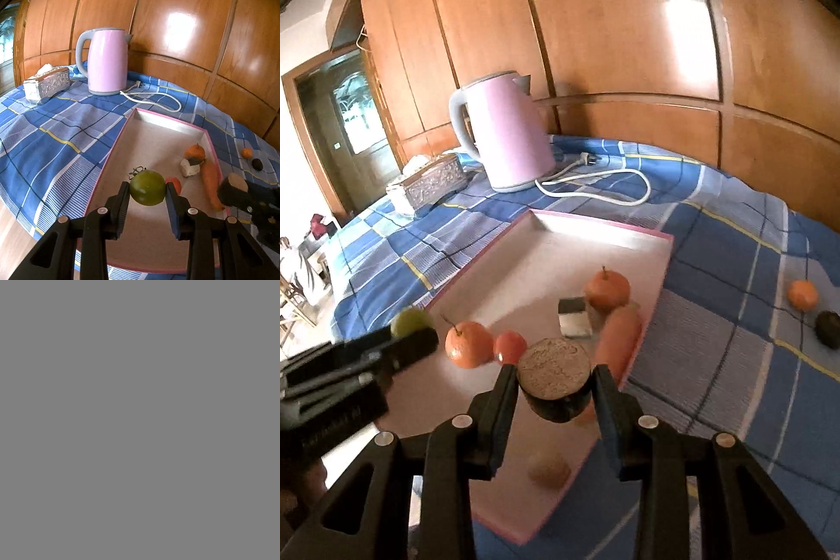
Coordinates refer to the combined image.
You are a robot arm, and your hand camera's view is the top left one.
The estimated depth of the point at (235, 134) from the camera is 15.1 in.
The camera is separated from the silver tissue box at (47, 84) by 13.7 in.
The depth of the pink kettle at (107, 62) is 14.3 in.
